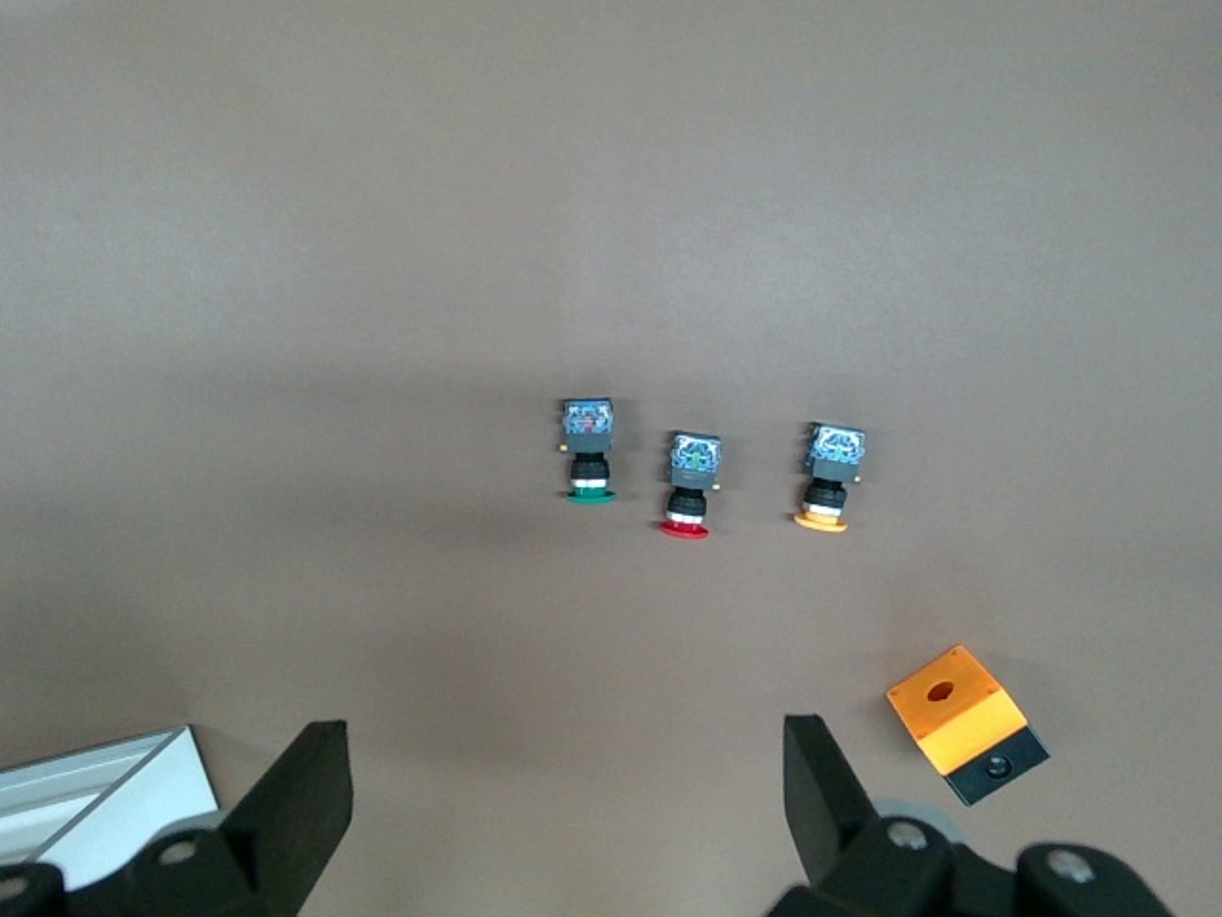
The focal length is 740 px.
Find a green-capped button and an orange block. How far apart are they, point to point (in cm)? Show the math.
Green-capped button: pixel (587, 449), depth ≈ 54.1 cm
Orange block: pixel (963, 723), depth ≈ 51.6 cm
Gap in the image plane ≈ 32.8 cm
Depth gap = 54.1 - 51.6 = 2.5 cm
Distance = √(gap in the image plane² + depth gap²) = √(32.8² + 2.5²) = 32.9 cm
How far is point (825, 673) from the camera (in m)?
0.593
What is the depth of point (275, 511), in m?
0.593
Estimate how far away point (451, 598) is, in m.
0.598
